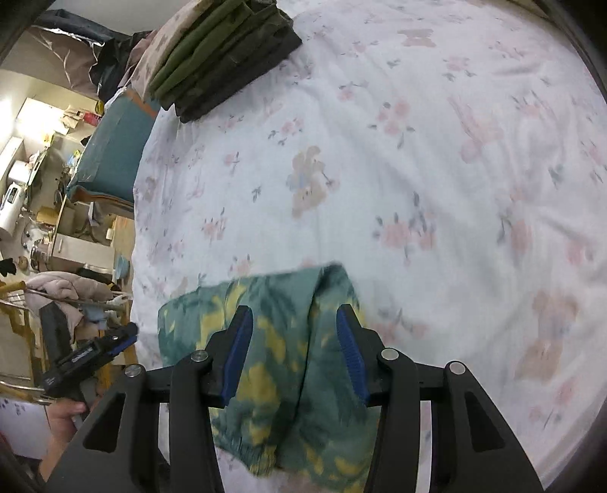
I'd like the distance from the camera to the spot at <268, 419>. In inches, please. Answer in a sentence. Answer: The estimated depth of the spot at <268, 419> from the camera is 6.0 in.
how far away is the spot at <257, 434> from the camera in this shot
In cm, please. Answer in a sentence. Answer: From the lens, the spot at <257, 434> is about 15.0 cm away.
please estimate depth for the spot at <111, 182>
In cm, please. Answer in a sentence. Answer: The spot at <111, 182> is at a depth of 43.0 cm.
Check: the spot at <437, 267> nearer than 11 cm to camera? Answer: no
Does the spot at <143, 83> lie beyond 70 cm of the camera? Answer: no
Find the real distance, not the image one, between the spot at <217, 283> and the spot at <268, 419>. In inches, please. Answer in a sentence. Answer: The vector from the spot at <217, 283> to the spot at <268, 419> has a length of 6.6 in.
